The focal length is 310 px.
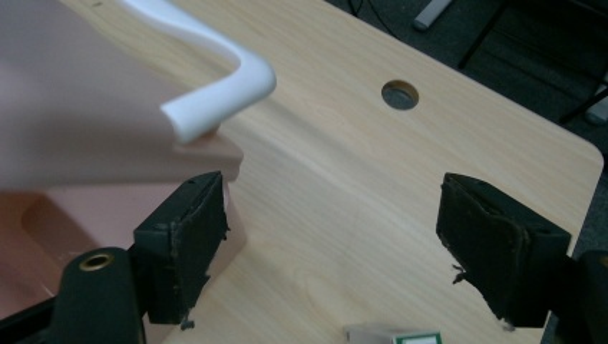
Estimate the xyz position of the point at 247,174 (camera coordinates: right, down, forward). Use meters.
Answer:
(-0.064, 0.003, 0.354)

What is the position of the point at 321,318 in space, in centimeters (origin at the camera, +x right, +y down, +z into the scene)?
(1.8, 14.1, 29.6)

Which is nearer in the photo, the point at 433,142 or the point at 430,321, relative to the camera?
the point at 430,321

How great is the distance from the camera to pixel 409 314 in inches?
11.80

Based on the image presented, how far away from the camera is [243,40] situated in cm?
43.8

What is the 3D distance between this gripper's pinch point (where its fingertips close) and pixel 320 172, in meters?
0.245

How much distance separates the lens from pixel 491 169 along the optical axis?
36.9cm

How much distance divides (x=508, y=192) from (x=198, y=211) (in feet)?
1.263

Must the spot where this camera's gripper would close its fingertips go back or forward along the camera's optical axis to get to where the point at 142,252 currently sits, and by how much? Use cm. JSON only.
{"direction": "back", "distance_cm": 4.8}

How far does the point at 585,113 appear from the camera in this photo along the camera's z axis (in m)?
1.156

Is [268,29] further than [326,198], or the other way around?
[268,29]

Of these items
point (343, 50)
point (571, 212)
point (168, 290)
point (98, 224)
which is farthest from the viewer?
point (343, 50)

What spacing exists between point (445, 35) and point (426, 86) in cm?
113.6

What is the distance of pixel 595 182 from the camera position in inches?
14.41

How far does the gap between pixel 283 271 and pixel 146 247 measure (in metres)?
0.262

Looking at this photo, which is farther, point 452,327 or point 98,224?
point 98,224

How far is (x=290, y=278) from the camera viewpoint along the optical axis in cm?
30.9

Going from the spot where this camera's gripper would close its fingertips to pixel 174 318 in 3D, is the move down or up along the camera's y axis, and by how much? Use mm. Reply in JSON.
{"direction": "down", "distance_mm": 26}

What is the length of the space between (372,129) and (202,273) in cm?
33.5

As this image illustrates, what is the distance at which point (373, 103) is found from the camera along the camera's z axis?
0.402 m

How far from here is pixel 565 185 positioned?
363 millimetres

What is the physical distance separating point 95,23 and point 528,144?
607mm

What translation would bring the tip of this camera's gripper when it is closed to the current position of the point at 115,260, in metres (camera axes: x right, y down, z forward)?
(-0.046, 0.011, -0.051)

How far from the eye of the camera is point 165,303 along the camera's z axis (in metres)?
0.067

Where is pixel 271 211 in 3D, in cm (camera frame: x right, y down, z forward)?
(-3.4, 4.3, 33.7)

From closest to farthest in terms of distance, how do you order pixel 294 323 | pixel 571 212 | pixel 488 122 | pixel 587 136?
pixel 294 323
pixel 571 212
pixel 488 122
pixel 587 136

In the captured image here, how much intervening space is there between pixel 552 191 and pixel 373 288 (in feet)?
0.804
